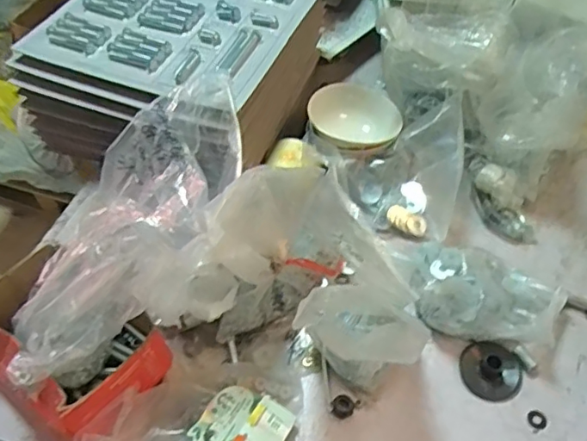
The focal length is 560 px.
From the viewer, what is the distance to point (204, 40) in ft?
2.92

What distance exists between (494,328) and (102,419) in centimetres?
49.0

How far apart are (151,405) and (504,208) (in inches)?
22.54

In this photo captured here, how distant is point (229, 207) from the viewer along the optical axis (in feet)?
2.05

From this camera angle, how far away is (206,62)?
0.86m

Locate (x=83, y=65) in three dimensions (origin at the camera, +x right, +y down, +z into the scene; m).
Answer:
(-0.341, -0.253, 0.907)

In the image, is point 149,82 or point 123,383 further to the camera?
point 149,82

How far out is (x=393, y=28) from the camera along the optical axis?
2.845 feet

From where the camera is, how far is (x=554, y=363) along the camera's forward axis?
71.0cm

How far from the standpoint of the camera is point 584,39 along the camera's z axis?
76.6cm

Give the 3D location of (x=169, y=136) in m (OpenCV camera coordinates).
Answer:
(-0.176, -0.118, 0.787)

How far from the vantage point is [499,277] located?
0.77m

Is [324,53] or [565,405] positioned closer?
[565,405]

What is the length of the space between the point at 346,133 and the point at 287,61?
15.3 cm

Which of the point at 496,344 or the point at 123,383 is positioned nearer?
the point at 123,383

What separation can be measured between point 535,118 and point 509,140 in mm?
49

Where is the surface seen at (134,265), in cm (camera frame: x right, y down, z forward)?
(-17.6, 5.0, 61.8)

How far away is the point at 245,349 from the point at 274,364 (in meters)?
0.05

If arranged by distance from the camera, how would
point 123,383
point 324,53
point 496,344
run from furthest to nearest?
1. point 324,53
2. point 496,344
3. point 123,383

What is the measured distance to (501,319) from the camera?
0.72m

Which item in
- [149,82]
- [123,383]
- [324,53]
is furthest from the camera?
[324,53]

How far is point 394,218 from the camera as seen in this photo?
861 mm

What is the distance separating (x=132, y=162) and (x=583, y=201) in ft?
2.31
